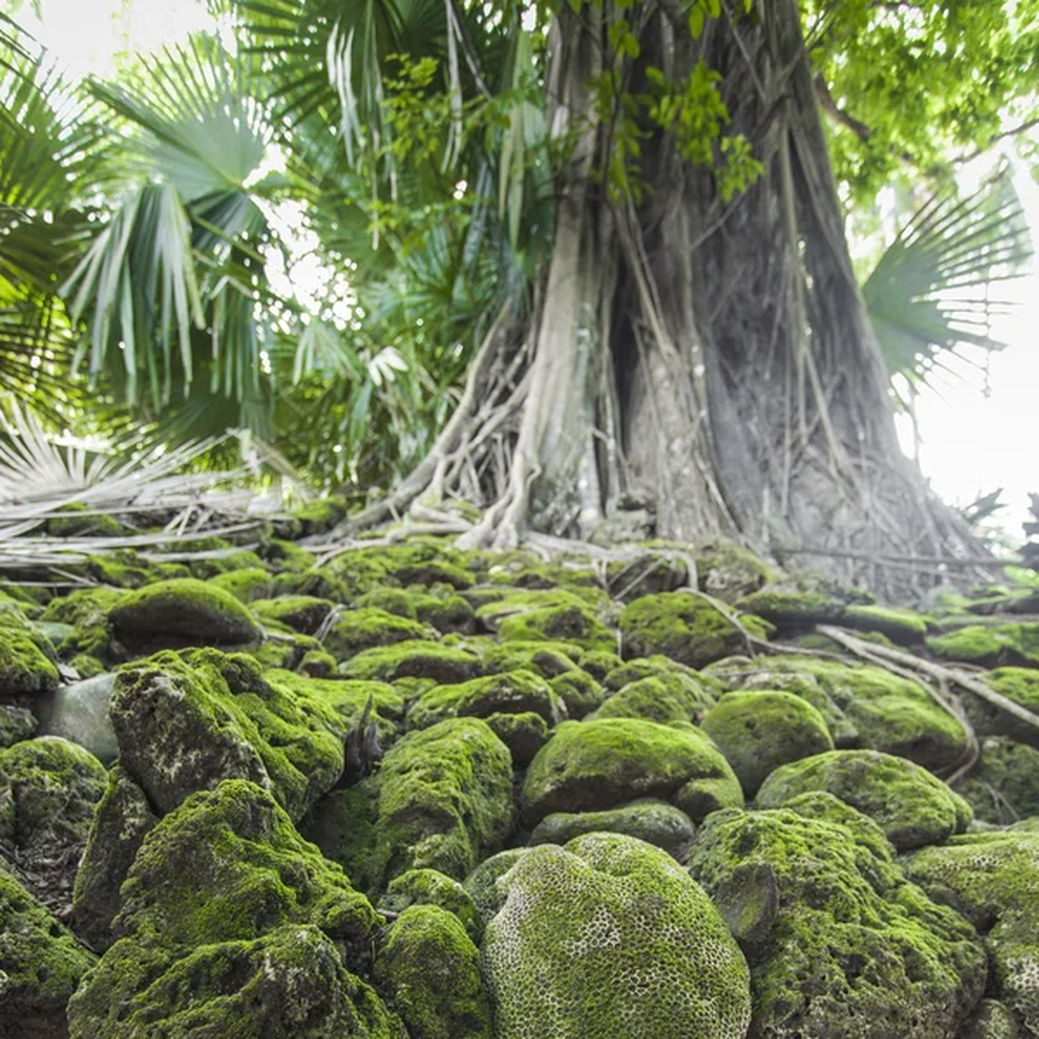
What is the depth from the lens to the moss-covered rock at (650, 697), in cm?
175.2
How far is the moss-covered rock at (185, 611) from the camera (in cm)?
174.7
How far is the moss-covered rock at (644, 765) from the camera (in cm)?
141.5
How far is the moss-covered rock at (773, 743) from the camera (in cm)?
164.0
